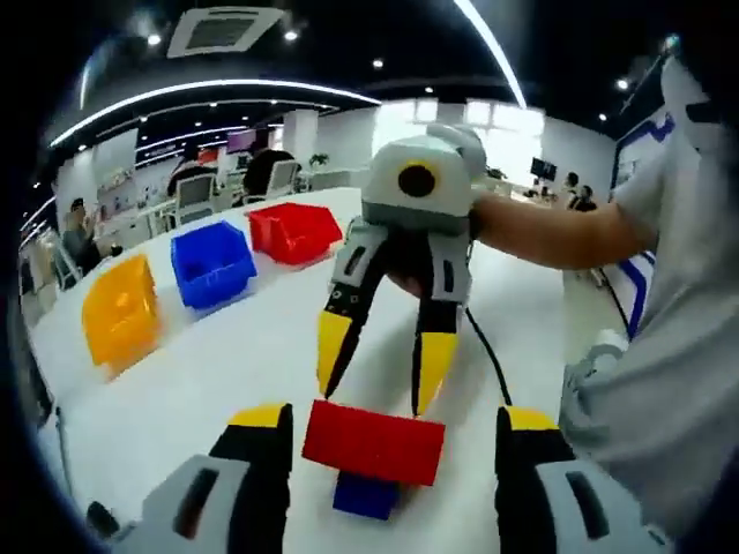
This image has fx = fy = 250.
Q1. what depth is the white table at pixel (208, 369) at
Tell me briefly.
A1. The depth is 183 millimeters.

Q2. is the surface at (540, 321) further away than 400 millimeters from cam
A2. no

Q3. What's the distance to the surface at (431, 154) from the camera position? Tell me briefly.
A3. I'd estimate 126 millimeters.

